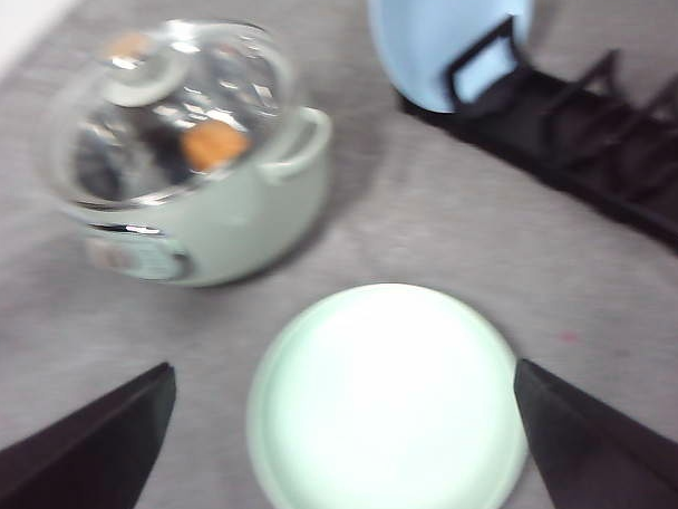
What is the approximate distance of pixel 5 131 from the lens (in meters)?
0.750

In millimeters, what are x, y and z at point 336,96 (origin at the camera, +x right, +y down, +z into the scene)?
(-3, -193, 619)

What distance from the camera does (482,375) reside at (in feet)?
1.232

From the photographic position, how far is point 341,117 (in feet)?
1.950

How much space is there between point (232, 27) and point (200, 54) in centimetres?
4.6

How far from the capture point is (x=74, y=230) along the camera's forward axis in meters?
0.589

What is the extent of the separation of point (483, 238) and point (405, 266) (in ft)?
0.246

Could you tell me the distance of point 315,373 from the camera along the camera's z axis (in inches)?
16.03

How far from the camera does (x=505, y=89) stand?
0.527 meters

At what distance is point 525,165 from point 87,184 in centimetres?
40.2

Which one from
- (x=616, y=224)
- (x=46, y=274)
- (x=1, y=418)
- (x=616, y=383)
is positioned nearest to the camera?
(x=616, y=383)

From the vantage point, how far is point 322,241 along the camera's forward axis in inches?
19.53

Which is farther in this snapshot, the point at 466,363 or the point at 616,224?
the point at 616,224

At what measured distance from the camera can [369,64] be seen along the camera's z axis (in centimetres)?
64.1

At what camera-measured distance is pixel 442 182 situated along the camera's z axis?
1.653 ft

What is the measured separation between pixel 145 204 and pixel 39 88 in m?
0.570

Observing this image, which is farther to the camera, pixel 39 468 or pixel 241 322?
pixel 241 322

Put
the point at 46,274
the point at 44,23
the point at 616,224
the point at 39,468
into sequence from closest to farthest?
the point at 39,468, the point at 616,224, the point at 46,274, the point at 44,23

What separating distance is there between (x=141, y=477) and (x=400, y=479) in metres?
0.280

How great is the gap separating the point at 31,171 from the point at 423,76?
0.523 meters

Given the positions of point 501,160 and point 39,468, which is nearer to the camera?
point 39,468

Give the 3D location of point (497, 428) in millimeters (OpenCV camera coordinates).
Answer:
(112, 122, 354)

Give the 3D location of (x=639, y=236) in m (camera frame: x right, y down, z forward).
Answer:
(0.252, -0.015, 0.421)
